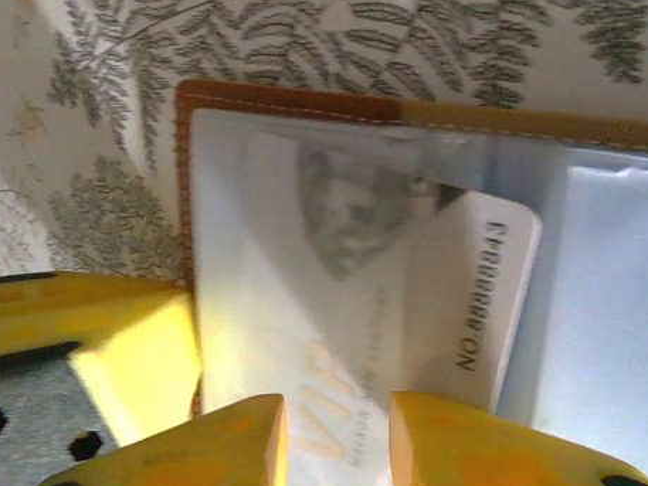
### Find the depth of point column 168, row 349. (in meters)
~0.122 meters

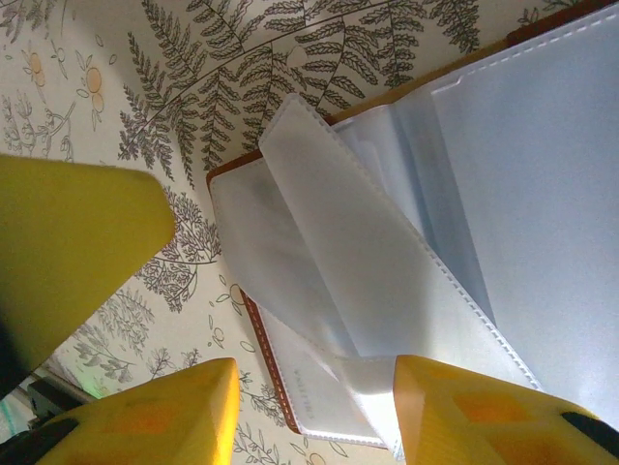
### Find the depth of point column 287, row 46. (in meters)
~0.113 meters

